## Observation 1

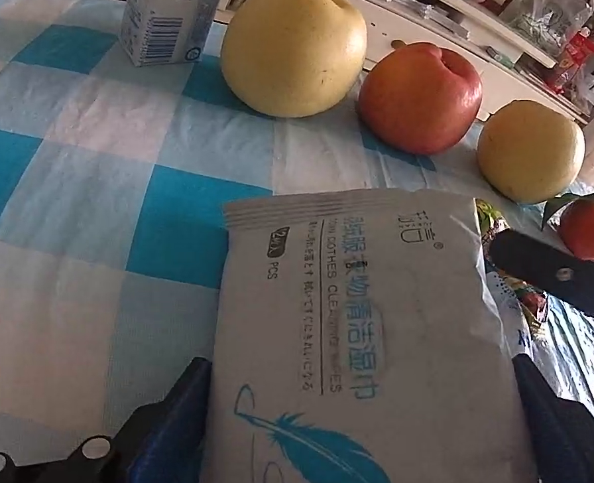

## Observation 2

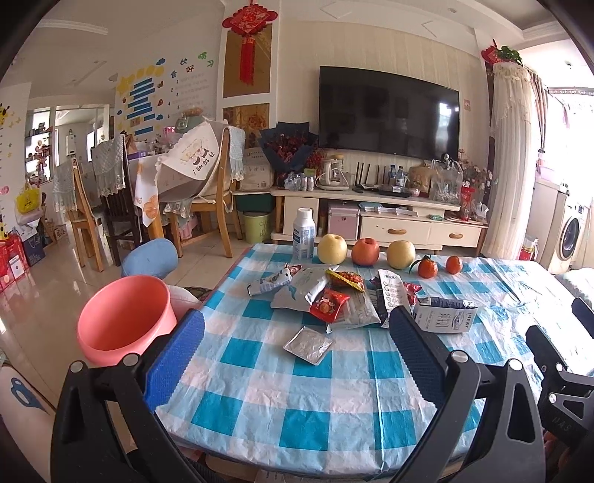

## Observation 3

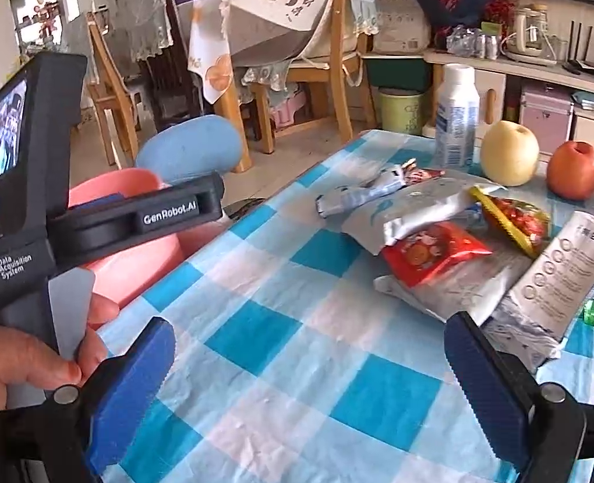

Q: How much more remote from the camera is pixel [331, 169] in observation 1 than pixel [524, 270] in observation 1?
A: 3 inches.
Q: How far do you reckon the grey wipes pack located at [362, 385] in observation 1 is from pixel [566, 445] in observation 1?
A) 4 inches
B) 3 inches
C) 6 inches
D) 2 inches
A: D
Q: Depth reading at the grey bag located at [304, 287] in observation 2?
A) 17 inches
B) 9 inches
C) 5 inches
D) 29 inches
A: A
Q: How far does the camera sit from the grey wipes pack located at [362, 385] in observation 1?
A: 4 inches.
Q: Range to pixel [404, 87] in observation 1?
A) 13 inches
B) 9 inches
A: B
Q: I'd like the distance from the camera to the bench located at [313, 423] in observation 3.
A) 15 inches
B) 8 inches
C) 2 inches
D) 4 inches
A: B
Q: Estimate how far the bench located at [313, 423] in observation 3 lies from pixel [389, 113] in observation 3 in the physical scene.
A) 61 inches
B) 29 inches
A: A
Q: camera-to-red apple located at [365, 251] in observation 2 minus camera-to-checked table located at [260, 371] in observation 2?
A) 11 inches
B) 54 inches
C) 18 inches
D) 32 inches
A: A
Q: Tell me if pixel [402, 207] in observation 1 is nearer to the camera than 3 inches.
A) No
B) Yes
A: A
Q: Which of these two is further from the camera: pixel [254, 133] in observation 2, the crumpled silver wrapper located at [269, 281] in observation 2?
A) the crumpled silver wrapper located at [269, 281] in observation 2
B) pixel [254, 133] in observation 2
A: B
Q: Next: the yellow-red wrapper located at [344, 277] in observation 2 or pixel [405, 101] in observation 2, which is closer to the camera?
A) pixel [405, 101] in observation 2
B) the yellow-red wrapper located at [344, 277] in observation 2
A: B
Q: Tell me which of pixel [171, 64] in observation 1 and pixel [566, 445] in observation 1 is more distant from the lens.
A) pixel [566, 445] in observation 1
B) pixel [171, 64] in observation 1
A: B
